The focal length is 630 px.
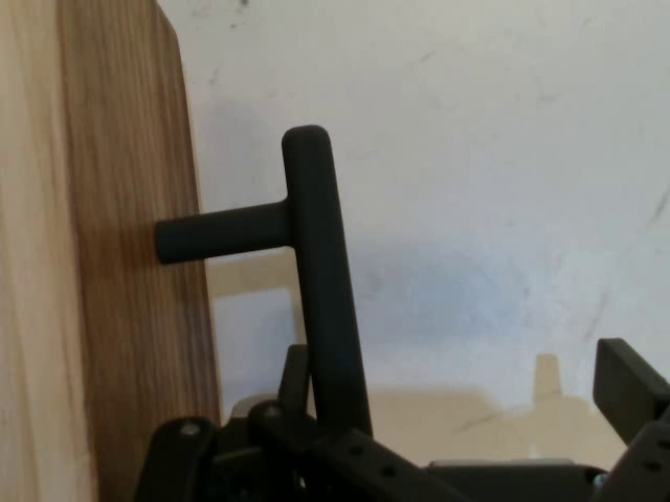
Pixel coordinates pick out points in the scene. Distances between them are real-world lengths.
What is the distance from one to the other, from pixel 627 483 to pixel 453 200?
0.532ft

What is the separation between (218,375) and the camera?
0.249 m

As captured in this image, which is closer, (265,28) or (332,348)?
(332,348)

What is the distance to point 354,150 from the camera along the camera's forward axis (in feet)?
0.847

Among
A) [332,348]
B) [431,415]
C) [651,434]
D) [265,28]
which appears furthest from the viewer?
[265,28]

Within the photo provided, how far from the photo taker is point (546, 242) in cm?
24.5

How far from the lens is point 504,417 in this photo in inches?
9.31

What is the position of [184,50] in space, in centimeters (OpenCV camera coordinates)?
(-6.4, -8.6, 27.2)

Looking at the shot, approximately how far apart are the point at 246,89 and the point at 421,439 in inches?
6.22

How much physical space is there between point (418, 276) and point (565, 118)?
86 millimetres

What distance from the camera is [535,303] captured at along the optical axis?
242 mm

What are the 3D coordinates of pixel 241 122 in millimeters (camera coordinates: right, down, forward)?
(-39, -53, 265)

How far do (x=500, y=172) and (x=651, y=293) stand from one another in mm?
72

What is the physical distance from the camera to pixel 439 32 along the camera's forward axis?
262 millimetres

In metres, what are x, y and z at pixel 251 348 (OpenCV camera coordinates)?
(-0.033, 0.039, 0.250)

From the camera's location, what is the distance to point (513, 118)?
0.254 m

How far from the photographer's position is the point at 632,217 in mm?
243

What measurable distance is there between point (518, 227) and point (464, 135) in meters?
0.043

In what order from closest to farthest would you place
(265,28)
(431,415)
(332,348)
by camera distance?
(332,348) → (431,415) → (265,28)

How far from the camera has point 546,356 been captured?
0.238 metres

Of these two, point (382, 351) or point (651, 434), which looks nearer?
point (651, 434)

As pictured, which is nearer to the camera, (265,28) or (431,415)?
(431,415)
